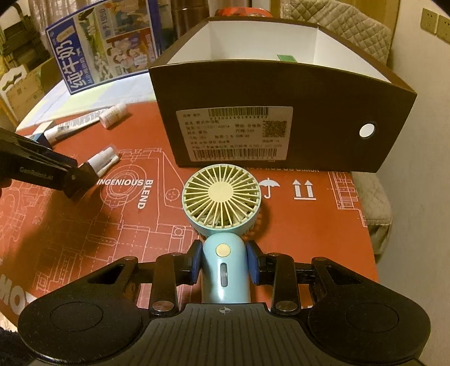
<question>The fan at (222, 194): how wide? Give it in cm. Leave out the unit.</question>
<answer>5</answer>
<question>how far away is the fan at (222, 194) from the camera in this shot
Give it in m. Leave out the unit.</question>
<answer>0.15</answer>
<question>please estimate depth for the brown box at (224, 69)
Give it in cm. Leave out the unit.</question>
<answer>14</answer>
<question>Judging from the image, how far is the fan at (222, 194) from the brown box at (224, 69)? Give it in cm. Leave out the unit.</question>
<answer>9</answer>
